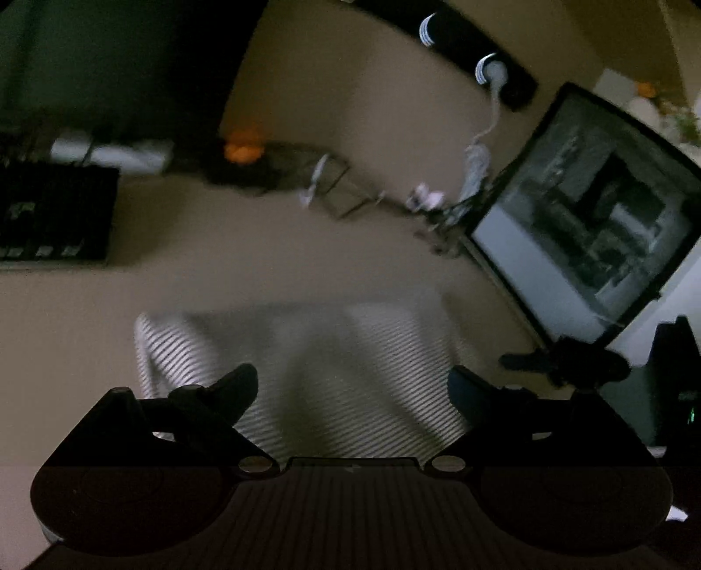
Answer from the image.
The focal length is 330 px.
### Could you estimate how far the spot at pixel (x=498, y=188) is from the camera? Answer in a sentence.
The range from the camera to the spot at pixel (x=498, y=188) is 55.5 cm.

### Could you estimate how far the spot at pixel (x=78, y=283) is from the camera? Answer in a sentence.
The range from the camera to the spot at pixel (x=78, y=283) is 19.8 cm.

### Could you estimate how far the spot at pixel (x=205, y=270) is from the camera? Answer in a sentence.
The range from the camera to the spot at pixel (x=205, y=270) is 28.2 cm.

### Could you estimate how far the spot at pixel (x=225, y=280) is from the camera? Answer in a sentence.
The range from the camera to the spot at pixel (x=225, y=280) is 28.7 cm.

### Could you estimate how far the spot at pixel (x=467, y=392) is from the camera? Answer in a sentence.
The range from the camera to the spot at pixel (x=467, y=392) is 11.8 cm.

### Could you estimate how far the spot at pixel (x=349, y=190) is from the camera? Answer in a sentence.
The range from the camera to the spot at pixel (x=349, y=190) is 53.8 cm.

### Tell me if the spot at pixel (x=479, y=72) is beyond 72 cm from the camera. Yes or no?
No

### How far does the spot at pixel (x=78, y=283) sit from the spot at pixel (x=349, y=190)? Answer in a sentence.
The Euclidean distance from the spot at pixel (x=349, y=190) to the spot at pixel (x=78, y=283) measures 43.5 cm.

